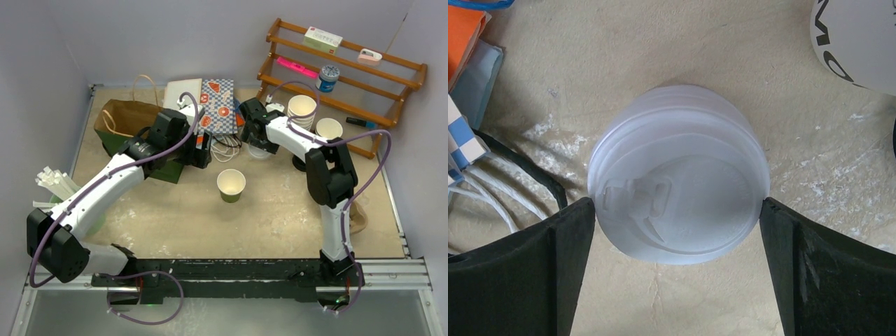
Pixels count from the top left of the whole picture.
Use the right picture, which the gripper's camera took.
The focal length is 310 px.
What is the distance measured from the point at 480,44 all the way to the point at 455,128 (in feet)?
0.160

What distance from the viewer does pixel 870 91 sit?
164mm

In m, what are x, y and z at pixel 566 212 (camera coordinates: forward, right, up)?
(0.121, -0.042, -0.018)

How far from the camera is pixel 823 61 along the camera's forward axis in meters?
0.154

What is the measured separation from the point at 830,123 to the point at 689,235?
0.104 m

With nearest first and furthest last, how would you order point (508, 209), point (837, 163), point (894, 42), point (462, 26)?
point (894, 42) < point (462, 26) < point (837, 163) < point (508, 209)

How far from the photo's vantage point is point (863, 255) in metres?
0.077

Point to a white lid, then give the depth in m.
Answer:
(679, 161), 0.129 m

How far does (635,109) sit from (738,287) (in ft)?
0.466

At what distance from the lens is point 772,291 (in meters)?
0.206

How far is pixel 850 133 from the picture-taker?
17.1cm

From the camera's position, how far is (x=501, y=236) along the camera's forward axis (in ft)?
0.676

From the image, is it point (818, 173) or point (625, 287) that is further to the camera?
point (625, 287)

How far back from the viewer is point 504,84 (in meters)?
0.177

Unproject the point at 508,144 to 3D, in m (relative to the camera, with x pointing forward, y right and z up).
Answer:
(0.187, -0.099, 0.014)

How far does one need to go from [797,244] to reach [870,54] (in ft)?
0.224

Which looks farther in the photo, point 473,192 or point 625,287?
point 625,287

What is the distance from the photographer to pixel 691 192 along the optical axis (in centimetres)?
13.6
